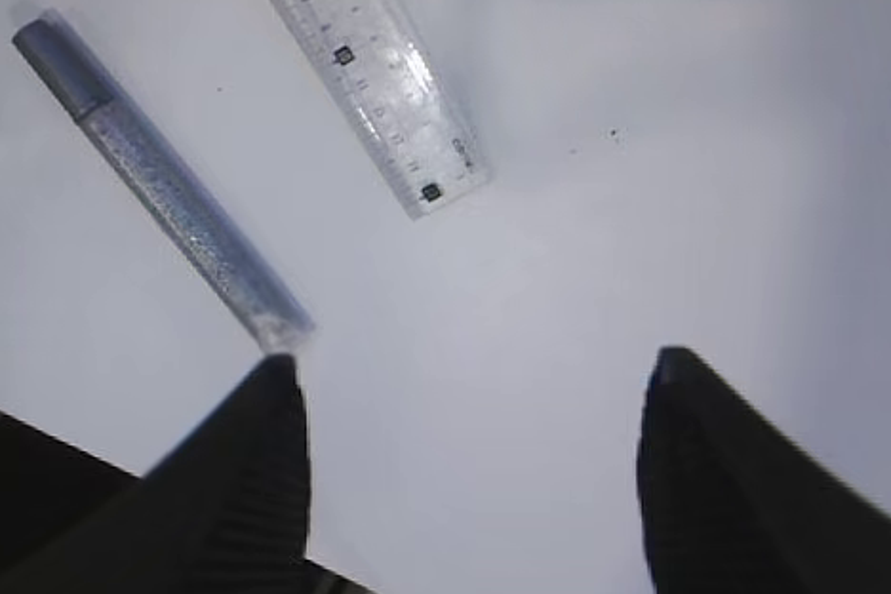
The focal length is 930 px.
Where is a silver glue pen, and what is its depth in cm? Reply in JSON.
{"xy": [158, 178], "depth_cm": 29.6}
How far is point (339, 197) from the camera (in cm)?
29.8
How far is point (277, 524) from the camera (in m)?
0.102
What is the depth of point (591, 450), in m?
0.304
